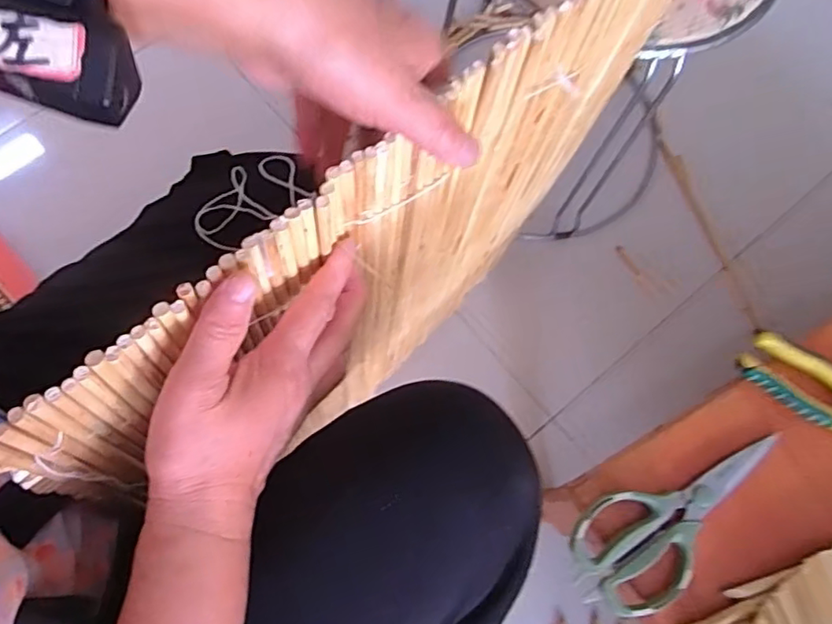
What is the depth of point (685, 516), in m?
0.47
